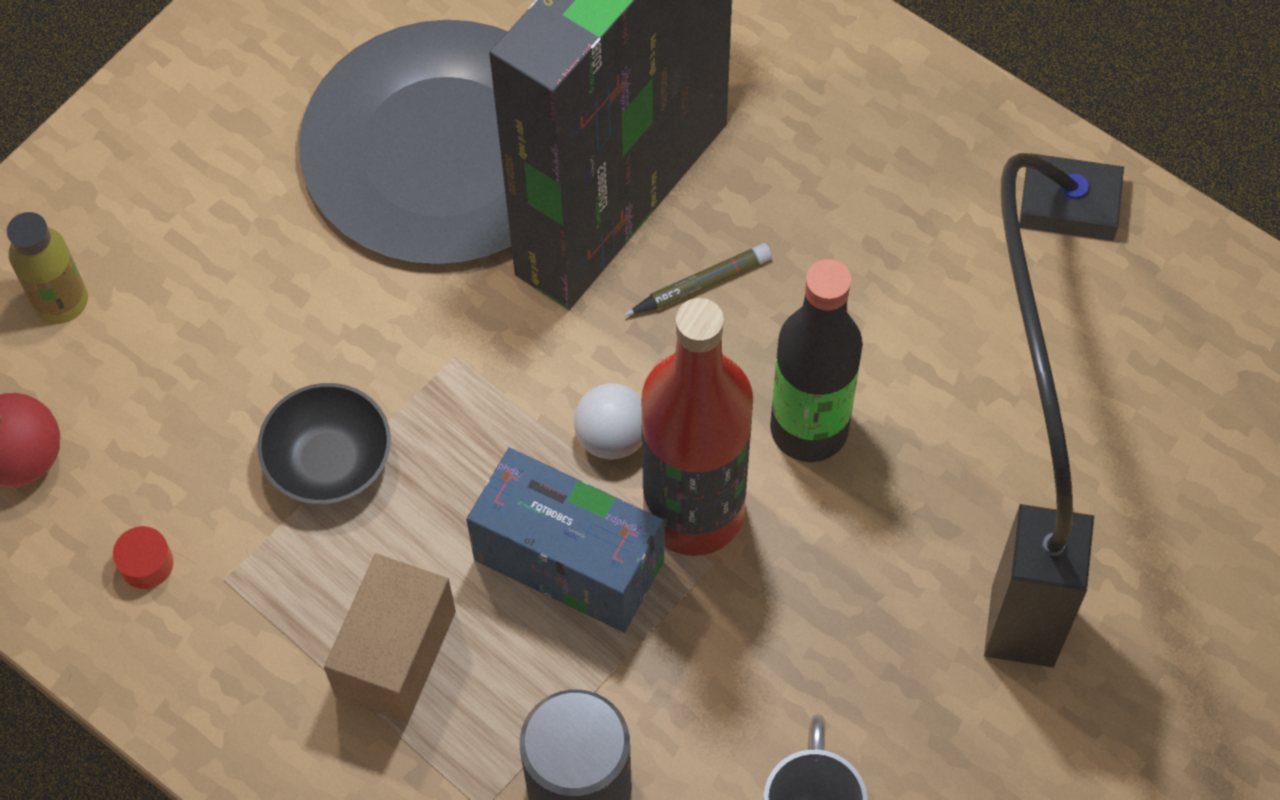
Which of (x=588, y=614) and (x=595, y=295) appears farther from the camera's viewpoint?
(x=595, y=295)

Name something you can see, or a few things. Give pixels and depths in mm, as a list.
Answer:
- ball [609,421]: 1748 mm
- box [601,125]: 1685 mm

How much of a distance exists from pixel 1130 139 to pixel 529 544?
1.283 m

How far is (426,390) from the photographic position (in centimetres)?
182.0

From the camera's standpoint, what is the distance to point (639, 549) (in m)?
1.675

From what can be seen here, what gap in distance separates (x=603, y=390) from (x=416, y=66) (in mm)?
357

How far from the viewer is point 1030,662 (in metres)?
1.715

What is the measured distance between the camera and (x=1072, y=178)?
1.855m

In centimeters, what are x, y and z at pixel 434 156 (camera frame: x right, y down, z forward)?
(-16.5, -19.5, 190.9)

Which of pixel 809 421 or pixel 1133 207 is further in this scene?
pixel 1133 207

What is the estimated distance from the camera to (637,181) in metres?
1.816

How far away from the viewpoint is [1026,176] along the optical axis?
1877 millimetres

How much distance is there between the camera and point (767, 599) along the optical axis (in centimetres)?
174.4

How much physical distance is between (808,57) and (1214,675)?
60.2cm

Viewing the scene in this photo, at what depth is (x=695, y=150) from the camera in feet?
6.208

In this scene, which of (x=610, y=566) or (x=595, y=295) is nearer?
(x=610, y=566)

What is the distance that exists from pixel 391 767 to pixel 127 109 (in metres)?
0.605

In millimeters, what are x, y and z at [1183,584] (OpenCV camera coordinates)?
(399, 135, 1746)
